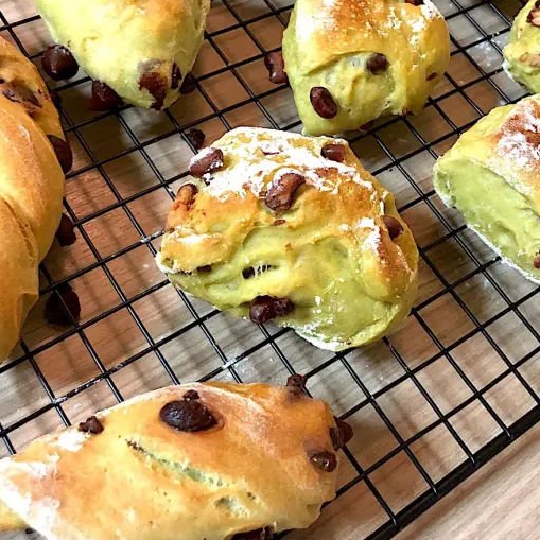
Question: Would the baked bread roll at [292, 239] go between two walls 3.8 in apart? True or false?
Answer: True

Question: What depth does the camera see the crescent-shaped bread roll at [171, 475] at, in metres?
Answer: 0.254

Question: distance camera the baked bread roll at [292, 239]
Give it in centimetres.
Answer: 28.7

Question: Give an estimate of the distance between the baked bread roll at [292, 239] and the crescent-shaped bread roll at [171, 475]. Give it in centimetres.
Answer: 6.8

